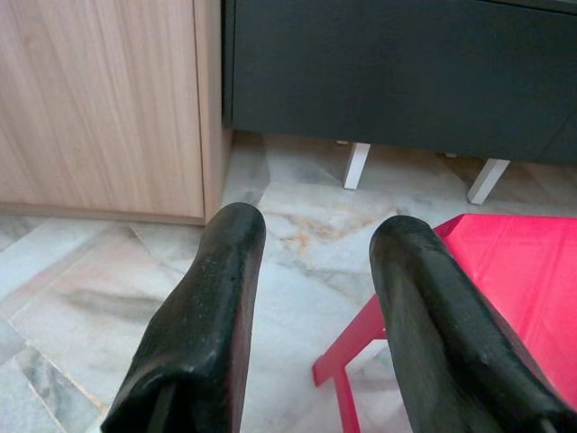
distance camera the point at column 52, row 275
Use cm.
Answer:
Around 76.4 centimetres
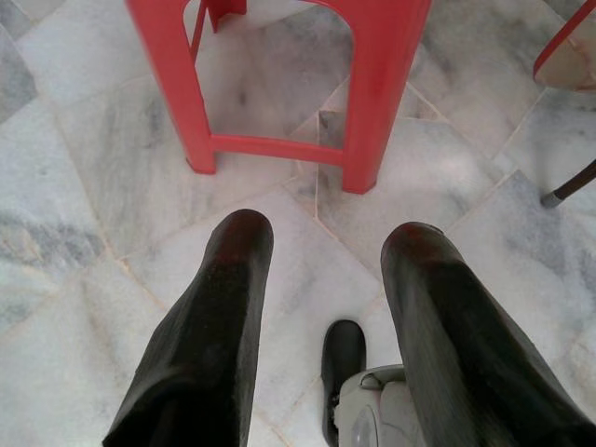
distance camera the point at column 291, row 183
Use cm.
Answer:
Around 69.3 centimetres
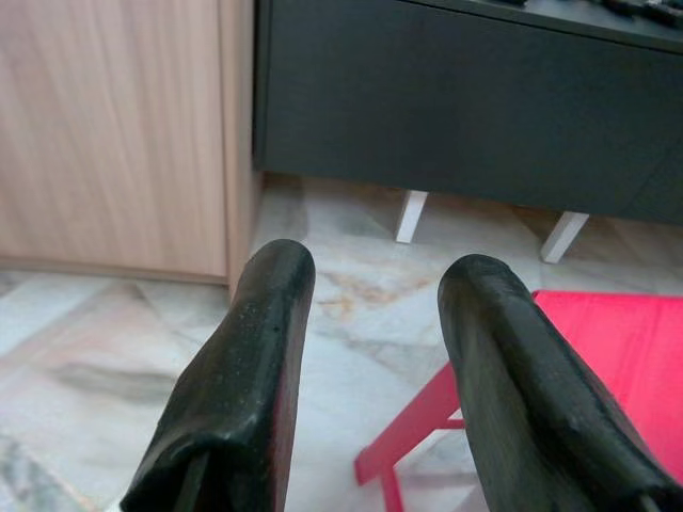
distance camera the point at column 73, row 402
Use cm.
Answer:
Around 68.1 centimetres
